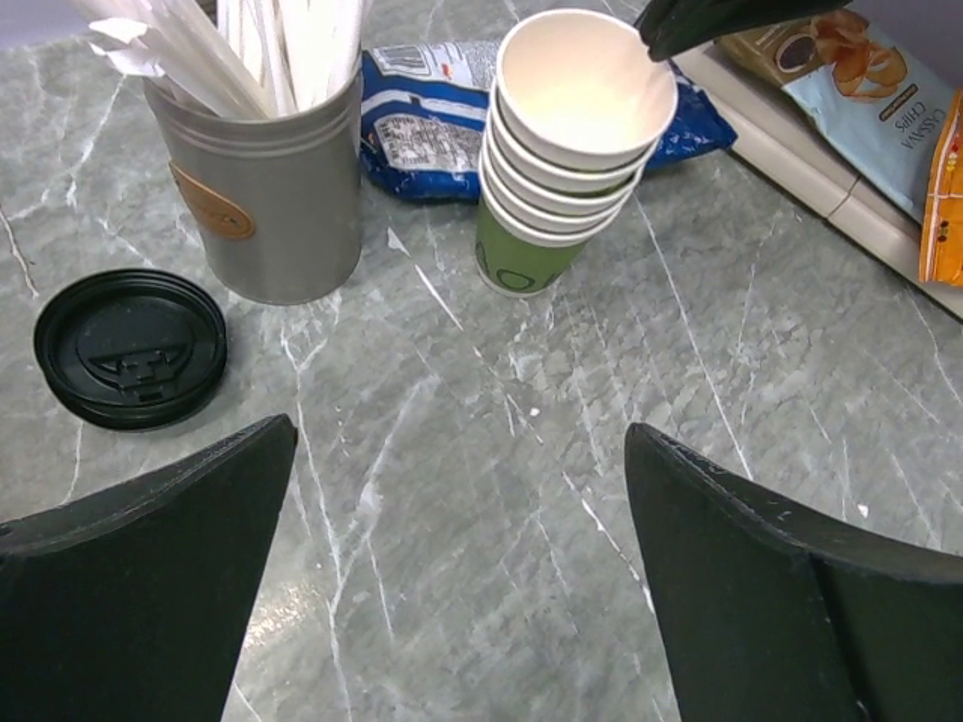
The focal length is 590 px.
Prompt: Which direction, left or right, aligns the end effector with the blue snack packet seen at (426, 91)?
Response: left

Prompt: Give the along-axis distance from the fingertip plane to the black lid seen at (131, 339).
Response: ~0.140 metres

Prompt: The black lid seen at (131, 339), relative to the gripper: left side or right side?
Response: left

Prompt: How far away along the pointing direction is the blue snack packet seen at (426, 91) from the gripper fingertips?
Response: ~0.363 metres

